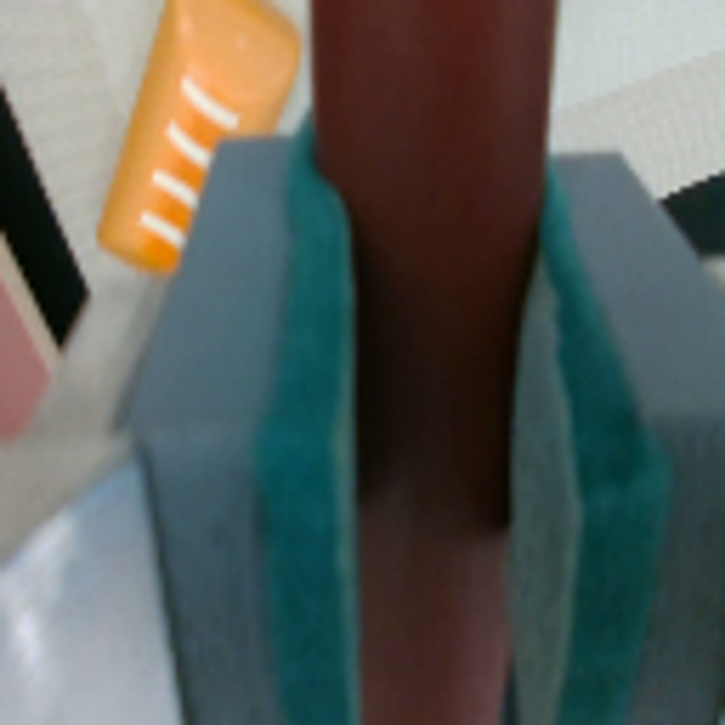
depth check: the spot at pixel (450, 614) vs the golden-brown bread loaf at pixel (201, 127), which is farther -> The golden-brown bread loaf at pixel (201, 127).
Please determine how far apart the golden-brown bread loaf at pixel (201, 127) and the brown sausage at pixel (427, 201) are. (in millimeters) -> 223 millimeters.
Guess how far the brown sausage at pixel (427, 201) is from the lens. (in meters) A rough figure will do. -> 0.06 meters.
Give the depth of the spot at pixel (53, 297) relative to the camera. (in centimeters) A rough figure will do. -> 31 centimeters.
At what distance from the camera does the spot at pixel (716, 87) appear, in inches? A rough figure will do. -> 11 inches.
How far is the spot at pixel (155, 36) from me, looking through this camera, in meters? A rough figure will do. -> 0.26 meters.
